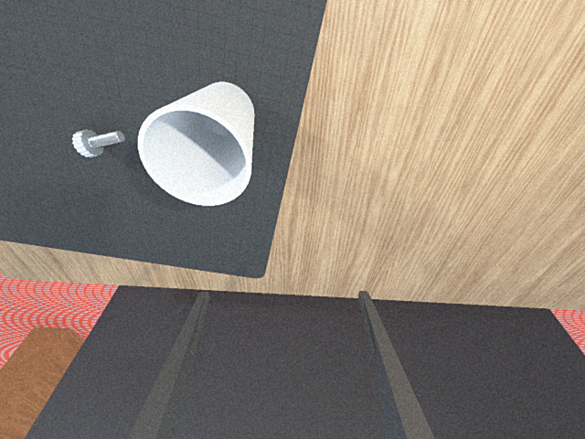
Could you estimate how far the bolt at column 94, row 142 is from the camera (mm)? Estimated at 246 mm.
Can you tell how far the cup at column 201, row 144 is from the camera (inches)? I'd say 9.0 in.
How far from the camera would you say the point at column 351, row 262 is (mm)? The depth is 368 mm.
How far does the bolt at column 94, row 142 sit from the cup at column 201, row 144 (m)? Straight line: 0.105 m.
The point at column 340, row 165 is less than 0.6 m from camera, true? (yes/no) Yes.
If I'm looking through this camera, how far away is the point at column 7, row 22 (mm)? About 202 mm from the camera.
